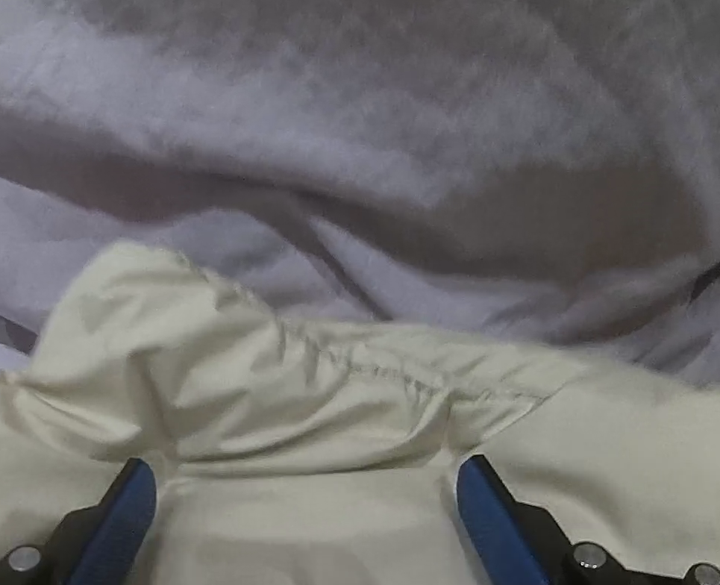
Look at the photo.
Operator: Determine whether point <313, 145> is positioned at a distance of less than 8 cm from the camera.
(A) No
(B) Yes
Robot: A
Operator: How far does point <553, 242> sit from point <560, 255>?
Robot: 0.7 cm.
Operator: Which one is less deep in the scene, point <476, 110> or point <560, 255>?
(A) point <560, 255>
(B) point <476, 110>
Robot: B
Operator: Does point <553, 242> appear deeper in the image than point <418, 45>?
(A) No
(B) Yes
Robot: B
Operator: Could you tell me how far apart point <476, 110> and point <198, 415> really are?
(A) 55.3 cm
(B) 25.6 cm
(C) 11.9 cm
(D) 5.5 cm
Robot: C
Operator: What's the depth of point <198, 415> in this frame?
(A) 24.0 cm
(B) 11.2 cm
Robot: B
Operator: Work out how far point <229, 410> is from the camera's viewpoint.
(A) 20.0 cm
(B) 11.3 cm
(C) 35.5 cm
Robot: B
